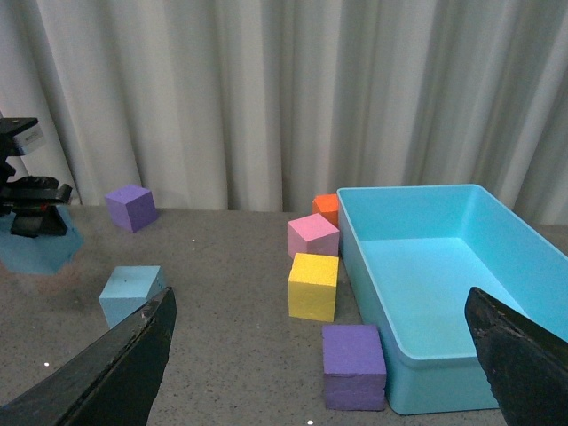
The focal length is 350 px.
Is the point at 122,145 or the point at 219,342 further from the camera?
the point at 122,145

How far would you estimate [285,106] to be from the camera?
0.646 metres

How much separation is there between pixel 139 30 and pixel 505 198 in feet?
2.375

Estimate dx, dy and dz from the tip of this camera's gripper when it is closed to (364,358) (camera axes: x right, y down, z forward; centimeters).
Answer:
(6.9, 11.5, 24.1)

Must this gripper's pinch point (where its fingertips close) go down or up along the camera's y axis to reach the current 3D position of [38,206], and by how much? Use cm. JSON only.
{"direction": "up", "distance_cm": 3.3}

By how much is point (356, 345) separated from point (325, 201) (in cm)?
31.2

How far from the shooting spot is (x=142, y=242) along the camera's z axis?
62.3cm

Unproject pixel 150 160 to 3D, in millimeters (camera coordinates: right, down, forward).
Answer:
(-266, -114, 699)

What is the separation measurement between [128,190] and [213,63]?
281 mm

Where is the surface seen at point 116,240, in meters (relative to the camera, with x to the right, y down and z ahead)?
(-0.300, 0.040, 0.629)

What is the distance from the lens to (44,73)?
0.619m

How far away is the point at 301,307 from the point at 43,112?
1.918 ft

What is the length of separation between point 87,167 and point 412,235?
2.031ft

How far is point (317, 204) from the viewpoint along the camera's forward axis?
2.022ft

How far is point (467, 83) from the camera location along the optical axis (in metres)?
0.601

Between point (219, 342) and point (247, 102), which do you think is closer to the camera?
point (219, 342)

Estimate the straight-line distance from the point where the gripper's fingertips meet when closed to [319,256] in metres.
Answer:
0.379

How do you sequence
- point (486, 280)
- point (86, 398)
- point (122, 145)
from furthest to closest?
point (122, 145) → point (486, 280) → point (86, 398)

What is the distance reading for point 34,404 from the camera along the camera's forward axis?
62mm

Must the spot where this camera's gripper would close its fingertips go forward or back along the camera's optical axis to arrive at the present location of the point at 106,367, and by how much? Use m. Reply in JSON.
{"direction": "back", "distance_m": 0.030}

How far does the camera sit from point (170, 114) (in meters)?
0.630

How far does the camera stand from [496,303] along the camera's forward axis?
0.289 feet

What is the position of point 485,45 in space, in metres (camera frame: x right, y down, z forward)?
(0.317, -0.272, 0.554)

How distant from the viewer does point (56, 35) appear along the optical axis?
551 mm

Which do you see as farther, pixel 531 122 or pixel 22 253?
pixel 531 122

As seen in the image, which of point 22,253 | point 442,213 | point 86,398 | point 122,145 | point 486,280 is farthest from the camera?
point 122,145

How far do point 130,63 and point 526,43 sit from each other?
26.21 inches
